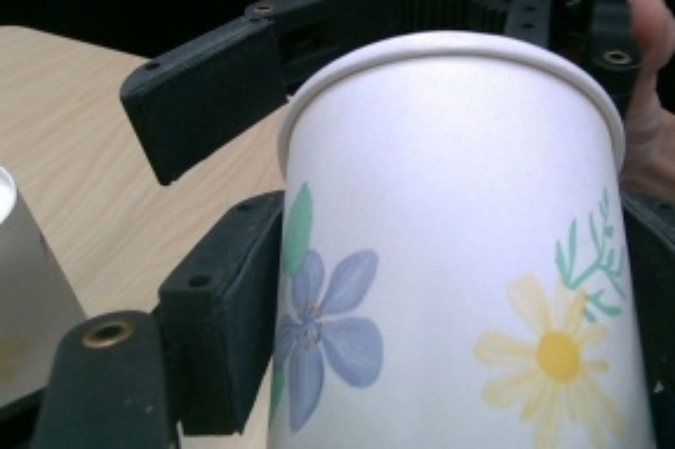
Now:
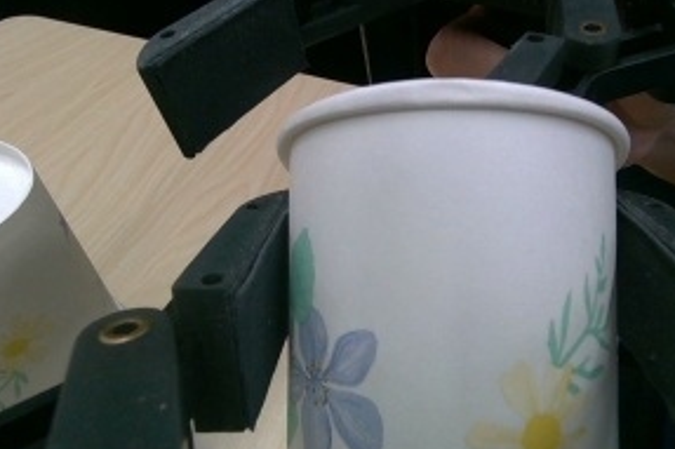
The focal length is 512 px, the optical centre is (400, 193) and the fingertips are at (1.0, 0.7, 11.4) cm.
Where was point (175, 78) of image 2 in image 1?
[156, 109]
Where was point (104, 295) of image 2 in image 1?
[79, 312]
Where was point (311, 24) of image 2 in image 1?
[294, 62]
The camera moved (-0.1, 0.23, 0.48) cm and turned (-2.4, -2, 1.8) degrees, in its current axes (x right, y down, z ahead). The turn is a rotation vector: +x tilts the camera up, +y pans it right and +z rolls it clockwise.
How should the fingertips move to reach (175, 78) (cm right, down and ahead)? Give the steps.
Same point in image 1: (156, 109)
Lens distortion: small
With the camera's turn undone = (156, 109) rotated by (2.4, 2, -1.8) degrees = (173, 96)
Shift in y = 96 − 78 = 18 px
Pixels from centre = 96 − 193 = -97 px
Depth = (focal length × move down − pixels from centre × move ahead) / shift = (512 × 0.23 − (-97) × 0.48) / 18 = (117.76 − (-46.56)) / 18 = 164.32 / 18 = 9.1 cm
Right of the camera = (x − centre x) × depth / focal length = (175 − 400) × 9.1 / 512 = -4.0 cm
Down from the camera = (y − centre y) × depth / focal length = (78 − 193) × 9.1 / 512 = -2.0 cm
Offset = (right, down, depth) − fingertips = (-4.0, -2.0, 9.1) − (1.0, 0.7, 11.4) = (-5.0, -2.7, -2.3) cm
Between the fingers? no
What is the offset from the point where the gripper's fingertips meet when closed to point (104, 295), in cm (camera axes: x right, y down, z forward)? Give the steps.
Same point in image 1: (79, 312)
Lens distortion: small
With the camera's turn undone = (79, 312) rotated by (2.4, 2, -1.8) degrees = (110, 297)
Shift in x = 110 − 104 = 6 px, too small to triangulate
Depth ≈ 17.7 cm
Right of the camera = (x − centre x) × depth / focal length = (104 − 400) × 17.7 / 512 = -10.2 cm
Down from the camera = (y − centre y) × depth / focal length = (295 − 193) × 17.7 / 512 = 3.5 cm
Offset = (right, down, depth) − fingertips = (-10.2, 3.5, 17.7) − (1.0, 0.7, 11.4) = (-11.2, 2.8, 6.3) cm
Between the fingers? no
